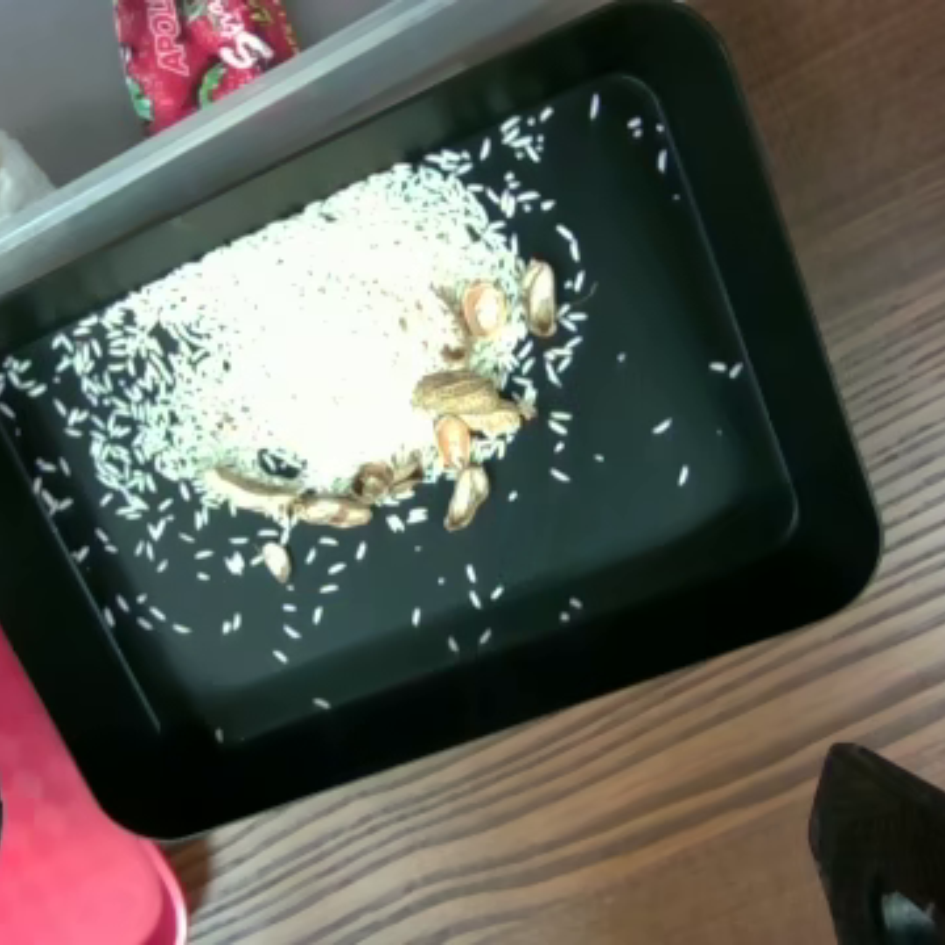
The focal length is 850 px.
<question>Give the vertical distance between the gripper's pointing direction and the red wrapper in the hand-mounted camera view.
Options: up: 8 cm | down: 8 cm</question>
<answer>up: 8 cm</answer>
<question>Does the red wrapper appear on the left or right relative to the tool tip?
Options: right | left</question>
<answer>left</answer>
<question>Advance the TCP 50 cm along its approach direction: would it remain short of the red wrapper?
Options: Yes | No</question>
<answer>No</answer>
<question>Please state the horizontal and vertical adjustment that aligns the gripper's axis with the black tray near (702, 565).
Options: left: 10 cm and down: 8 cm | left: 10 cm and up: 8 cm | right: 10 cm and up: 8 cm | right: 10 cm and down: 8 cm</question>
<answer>right: 10 cm and down: 8 cm</answer>
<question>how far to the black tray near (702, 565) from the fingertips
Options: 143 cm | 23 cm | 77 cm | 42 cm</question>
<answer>23 cm</answer>
